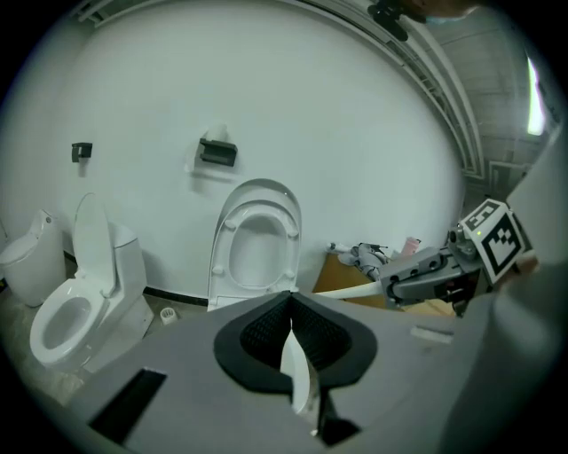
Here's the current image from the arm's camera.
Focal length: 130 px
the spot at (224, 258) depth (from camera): 18.9in.
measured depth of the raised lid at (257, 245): 22.7in.
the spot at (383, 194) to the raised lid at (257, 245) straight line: 39.3in.
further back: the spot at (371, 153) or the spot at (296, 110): The spot at (371, 153).
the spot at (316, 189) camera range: 30.6in.
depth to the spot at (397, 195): 36.2in.
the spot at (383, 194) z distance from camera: 35.0in.
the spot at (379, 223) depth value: 37.6in.
